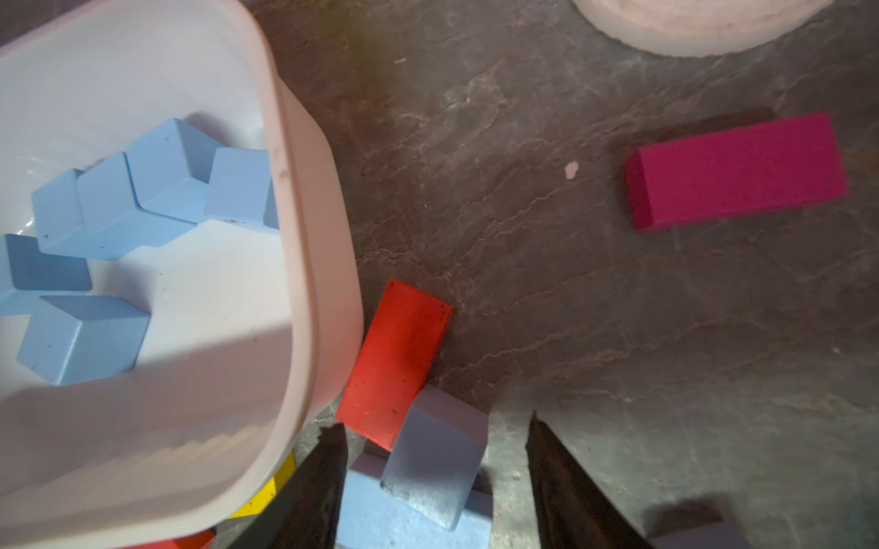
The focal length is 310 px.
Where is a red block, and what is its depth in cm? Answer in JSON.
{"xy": [761, 168], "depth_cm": 10.8}
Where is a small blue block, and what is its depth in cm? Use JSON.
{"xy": [172, 155], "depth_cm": 13.7}
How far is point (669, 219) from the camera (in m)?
0.11
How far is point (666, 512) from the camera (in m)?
0.12
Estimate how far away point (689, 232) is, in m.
0.12
